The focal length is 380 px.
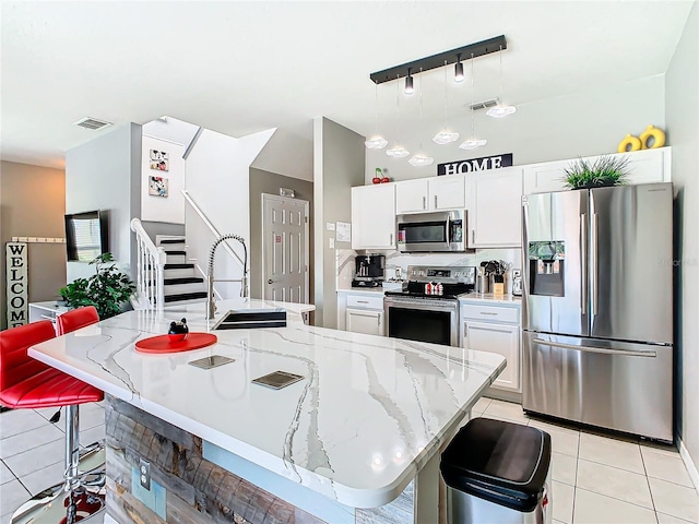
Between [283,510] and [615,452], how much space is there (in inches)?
102

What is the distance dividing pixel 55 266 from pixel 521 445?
7278mm

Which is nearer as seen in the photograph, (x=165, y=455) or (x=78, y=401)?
(x=165, y=455)

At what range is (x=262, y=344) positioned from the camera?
1725mm

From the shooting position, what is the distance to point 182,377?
1.27 m

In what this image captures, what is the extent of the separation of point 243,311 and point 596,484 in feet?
7.84

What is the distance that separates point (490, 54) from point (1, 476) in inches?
170

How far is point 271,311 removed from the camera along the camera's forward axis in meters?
2.48

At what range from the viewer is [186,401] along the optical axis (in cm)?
106

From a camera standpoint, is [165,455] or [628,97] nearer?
[165,455]

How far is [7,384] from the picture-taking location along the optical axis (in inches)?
71.4

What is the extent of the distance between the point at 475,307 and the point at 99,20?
352cm

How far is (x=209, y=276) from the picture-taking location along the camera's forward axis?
2.28m

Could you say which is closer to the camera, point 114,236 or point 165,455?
point 165,455

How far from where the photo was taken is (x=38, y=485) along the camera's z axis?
225cm

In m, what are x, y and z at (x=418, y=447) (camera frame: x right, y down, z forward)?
(0.15, 0.40, 0.81)

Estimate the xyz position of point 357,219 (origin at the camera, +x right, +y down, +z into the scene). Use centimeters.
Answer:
(10, -50, 445)

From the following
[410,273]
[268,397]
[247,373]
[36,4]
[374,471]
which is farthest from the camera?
[410,273]

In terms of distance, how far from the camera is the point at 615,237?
2719 millimetres

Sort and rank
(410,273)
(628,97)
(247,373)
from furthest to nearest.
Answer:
(410,273) → (628,97) → (247,373)

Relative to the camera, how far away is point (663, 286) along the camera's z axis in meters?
2.59

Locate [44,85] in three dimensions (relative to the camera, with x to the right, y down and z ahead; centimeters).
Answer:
(-267, -154, 329)

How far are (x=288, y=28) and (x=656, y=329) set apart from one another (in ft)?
10.6
